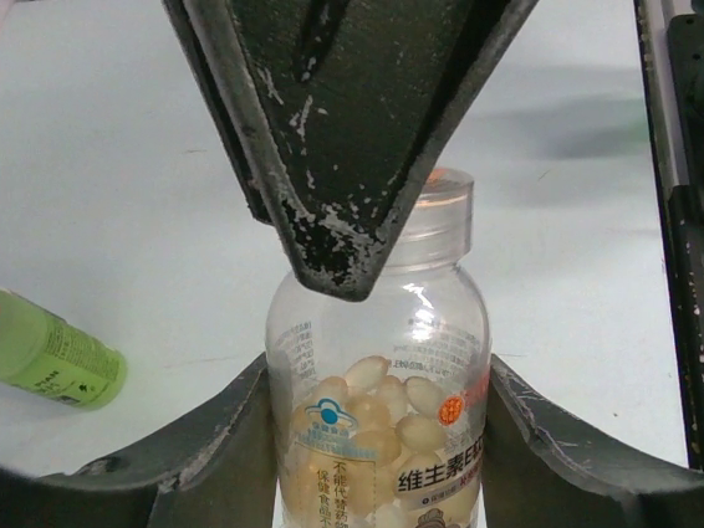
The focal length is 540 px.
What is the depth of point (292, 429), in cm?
11.0
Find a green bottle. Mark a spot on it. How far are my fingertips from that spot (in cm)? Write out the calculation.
Where the fingertips would meet: pixel (387, 367), depth ≈ 14.9 cm
Green bottle: pixel (6, 341), depth ≈ 30.7 cm
Ahead = object depth - fingertip depth = 30.7 - 14.9 = 15.8 cm
Right of the fingertips ≈ -22.2 cm
Down from the fingertips ≈ 0.5 cm
Distance = sqrt(ahead^2 + right^2 + down^2) = sqrt(15.8^2 + (-22.2)^2 + 0.5^2) = 27.3 cm
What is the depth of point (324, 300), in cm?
10.2
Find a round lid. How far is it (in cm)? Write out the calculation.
Position in the image: (434, 235)
Opposite edges: (423, 265), (468, 175)
Apparent size = sqrt((468 - 423)^2 + (265 - 175)^2) = 101 px
Actual size ≈ 1.9 cm
Distance from the camera = focal length * actual size / apparent size = 540 * 1.9 / 101 = 10.2 cm
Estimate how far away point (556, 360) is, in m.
0.349
